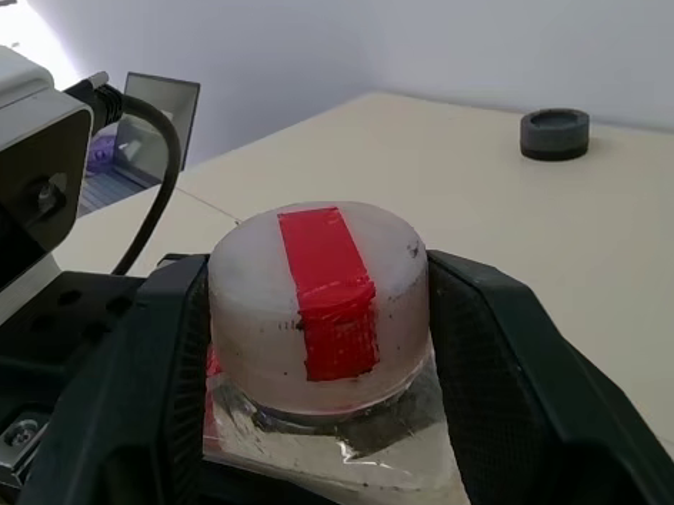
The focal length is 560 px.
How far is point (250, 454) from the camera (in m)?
0.103
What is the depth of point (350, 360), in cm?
8.9
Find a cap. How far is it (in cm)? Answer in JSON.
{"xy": [317, 303], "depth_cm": 8.5}
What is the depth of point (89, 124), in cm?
12.6
